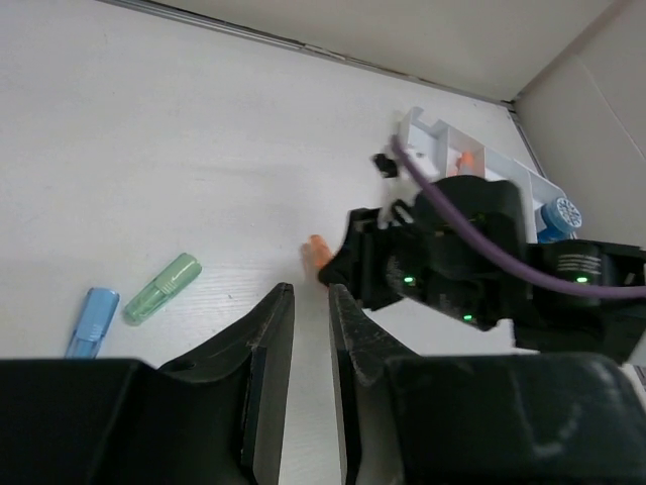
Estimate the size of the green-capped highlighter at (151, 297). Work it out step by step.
True size ~ 8.3 cm
Edge pixels: (128, 319), (195, 259)
Size in the image = sqrt((195 - 128)**2 + (319 - 259)**2) = 90 px
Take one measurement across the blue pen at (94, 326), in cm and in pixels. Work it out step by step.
True size ~ 2.5 cm
Edge pixels: (77, 320), (106, 330)
Size in the image = sqrt((106 - 77)**2 + (330 - 320)**2) = 31 px
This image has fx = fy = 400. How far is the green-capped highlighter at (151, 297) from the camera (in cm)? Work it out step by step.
Depth = focal length * true size / size in the image = 400 * 8.3 / 90 = 36.9 cm
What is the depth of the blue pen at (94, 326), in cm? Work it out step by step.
Depth = focal length * true size / size in the image = 400 * 2.5 / 31 = 32.3 cm
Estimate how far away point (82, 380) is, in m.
0.033
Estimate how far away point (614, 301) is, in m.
0.232
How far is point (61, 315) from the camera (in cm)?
33.9
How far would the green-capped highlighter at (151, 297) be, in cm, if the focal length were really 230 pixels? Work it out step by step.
Depth = focal length * true size / size in the image = 230 * 8.3 / 90 = 21.2 cm
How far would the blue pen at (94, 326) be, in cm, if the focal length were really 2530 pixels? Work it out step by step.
Depth = focal length * true size / size in the image = 2530 * 2.5 / 31 = 204.0 cm
